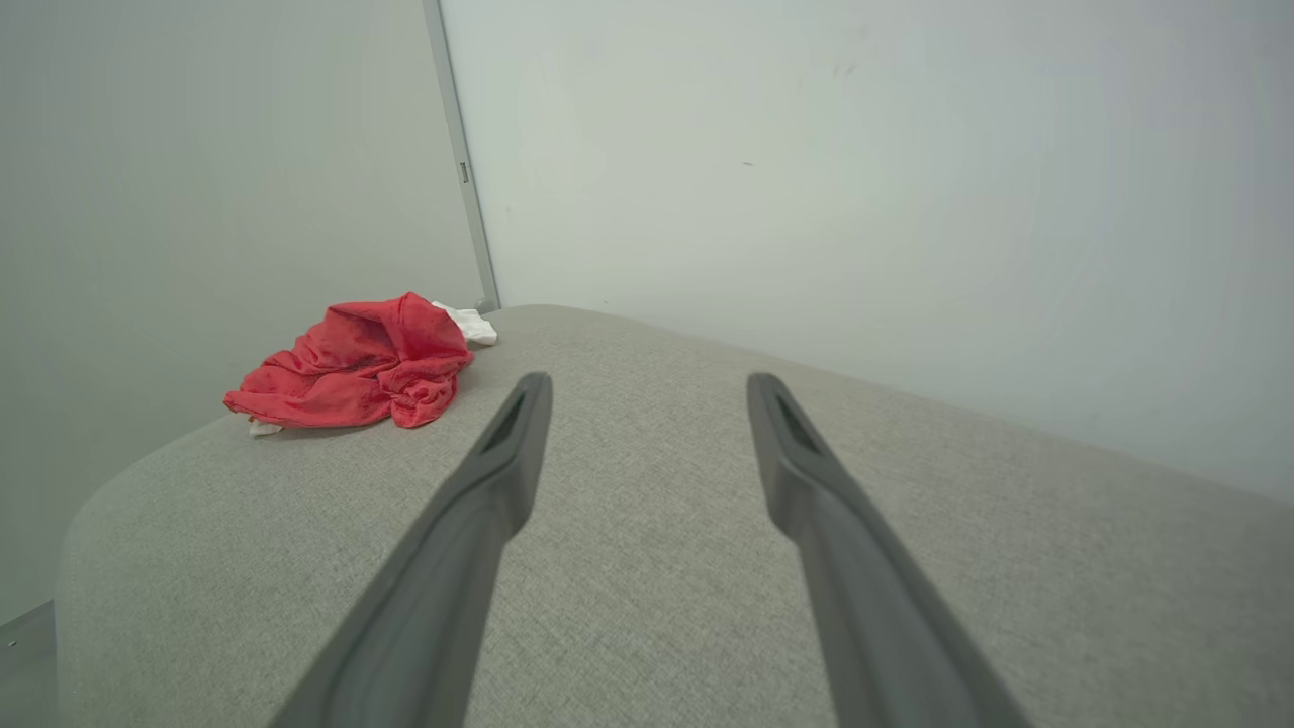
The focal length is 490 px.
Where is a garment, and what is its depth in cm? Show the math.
Location: (370, 367)
Edge pixels: (345, 304), (350, 425)
Size in pixels = √((350 - 345)² + (425 - 304)²) = 121 px
True size ≈ 9.6 cm
Depth = focal length · true size / size in pixels = 490 · 9.6 / 121 = 38.9 cm
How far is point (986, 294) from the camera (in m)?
0.474
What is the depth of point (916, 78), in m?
0.450
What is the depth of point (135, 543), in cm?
31.4
